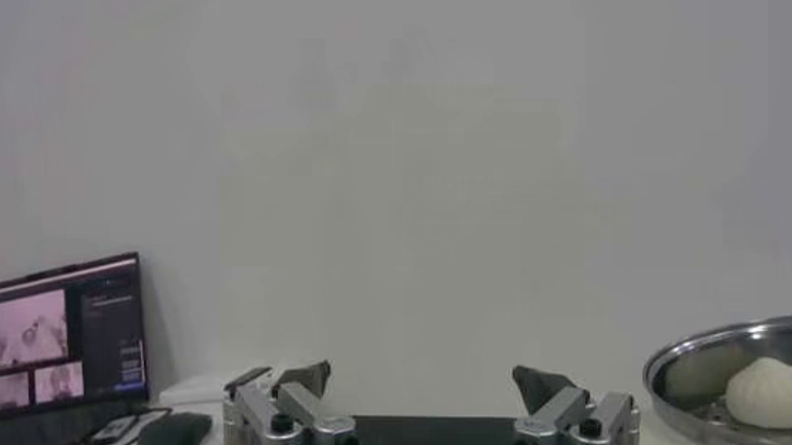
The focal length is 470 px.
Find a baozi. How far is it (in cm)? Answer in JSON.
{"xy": [772, 392], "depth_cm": 43.1}
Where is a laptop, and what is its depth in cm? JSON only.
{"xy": [56, 350], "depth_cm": 81.1}
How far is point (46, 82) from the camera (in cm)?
84.2
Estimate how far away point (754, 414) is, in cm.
43.7
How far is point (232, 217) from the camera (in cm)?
78.9
